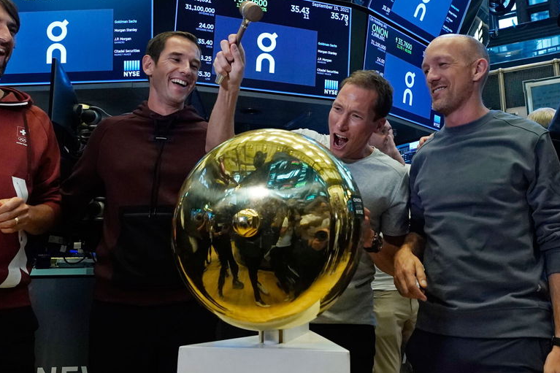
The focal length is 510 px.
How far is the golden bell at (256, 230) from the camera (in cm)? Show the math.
Edge pixels: (267, 128), (267, 331)
Real size ≈ 29.0 cm
Size in the image = 331 - 128 = 203 px
Distance = focal length × real size / size in the image = 510 × 29.0 / 203 = 72.9 cm
